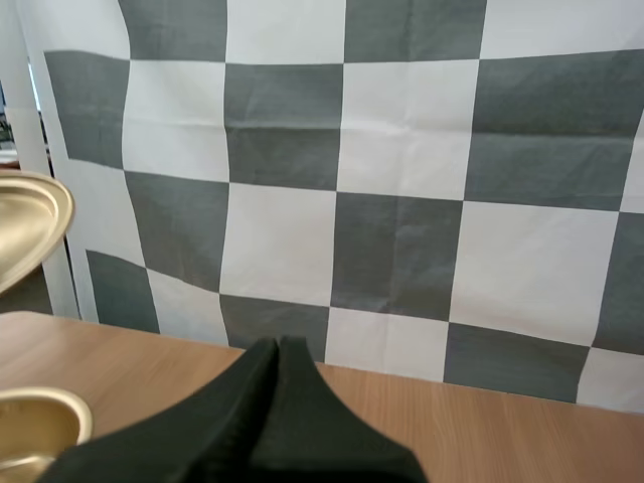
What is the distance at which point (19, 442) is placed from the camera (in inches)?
14.15

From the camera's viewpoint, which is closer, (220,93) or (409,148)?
(409,148)

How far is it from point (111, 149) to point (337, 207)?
35.5cm

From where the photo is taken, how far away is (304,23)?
1.498 feet

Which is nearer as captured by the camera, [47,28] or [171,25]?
[171,25]

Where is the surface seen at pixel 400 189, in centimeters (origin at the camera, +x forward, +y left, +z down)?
(47.4, -9.3, -6.8)

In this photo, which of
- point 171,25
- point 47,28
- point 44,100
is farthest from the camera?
point 44,100

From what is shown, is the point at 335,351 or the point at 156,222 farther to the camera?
the point at 156,222

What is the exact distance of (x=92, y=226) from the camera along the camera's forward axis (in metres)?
0.645

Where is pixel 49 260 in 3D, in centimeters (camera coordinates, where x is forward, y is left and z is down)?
(69.4, 49.4, 2.6)

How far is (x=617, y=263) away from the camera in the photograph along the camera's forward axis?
0.411 metres

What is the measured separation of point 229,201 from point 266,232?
0.067 metres

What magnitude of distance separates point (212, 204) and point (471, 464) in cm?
43.6

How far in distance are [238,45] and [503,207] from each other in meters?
0.375

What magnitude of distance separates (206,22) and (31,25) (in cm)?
29.0

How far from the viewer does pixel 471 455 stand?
38.3 centimetres

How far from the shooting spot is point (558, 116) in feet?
1.321

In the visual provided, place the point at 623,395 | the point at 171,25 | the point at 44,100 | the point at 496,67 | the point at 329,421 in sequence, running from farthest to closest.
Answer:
the point at 44,100, the point at 171,25, the point at 623,395, the point at 496,67, the point at 329,421

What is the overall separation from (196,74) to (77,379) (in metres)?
0.410

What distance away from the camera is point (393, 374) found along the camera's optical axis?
526mm

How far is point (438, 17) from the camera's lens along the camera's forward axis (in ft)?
1.370

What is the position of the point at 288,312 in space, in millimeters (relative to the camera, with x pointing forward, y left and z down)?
(544, 50, 93)

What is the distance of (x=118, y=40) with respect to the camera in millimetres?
526
